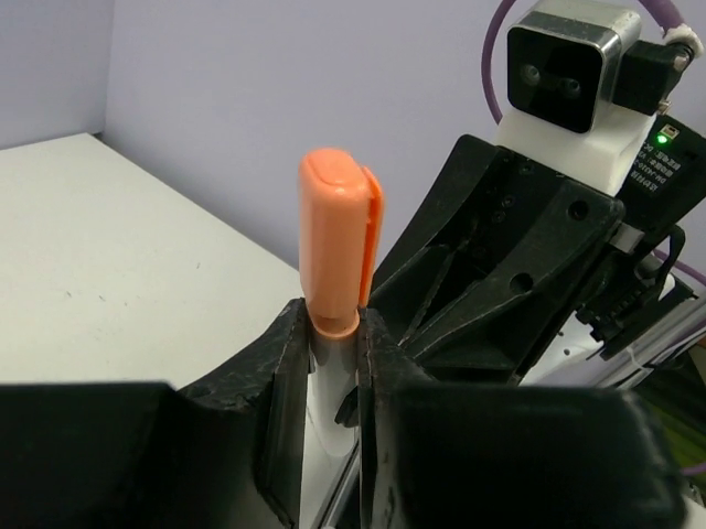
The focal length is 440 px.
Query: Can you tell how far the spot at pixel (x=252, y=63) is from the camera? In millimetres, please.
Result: Roughly 672 millimetres
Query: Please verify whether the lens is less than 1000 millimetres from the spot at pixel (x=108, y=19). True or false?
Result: True
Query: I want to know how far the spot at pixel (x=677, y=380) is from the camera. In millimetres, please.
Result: Roughly 3015 millimetres
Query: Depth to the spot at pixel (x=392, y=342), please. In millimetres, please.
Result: Roughly 108 millimetres
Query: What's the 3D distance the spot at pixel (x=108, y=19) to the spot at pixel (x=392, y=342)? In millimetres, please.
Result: Roughly 854 millimetres
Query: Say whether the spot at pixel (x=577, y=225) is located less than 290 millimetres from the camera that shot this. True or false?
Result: True
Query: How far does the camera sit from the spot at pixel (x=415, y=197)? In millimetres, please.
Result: Roughly 677 millimetres
